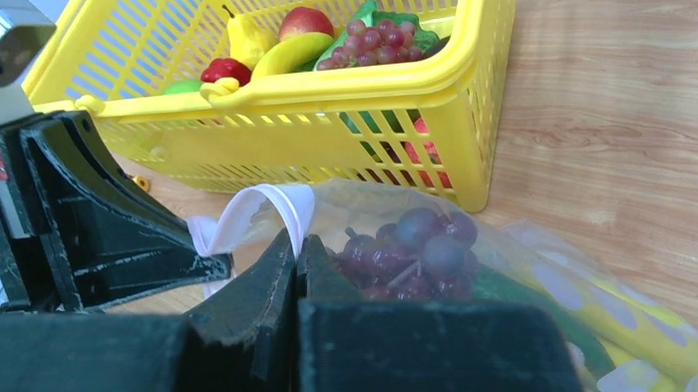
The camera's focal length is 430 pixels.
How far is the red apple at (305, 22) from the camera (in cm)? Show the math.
True span ≈ 6.3 cm
Edges: (281, 24), (330, 21)
Apparent span = sqrt((330 - 281)^2 + (24 - 21)^2) = 49 px
Depth = focal length * true span / apparent span = 430 * 6.3 / 49 = 55.3 cm
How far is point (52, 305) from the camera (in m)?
0.217
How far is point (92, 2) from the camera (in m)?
0.478
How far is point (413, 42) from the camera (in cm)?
41.6
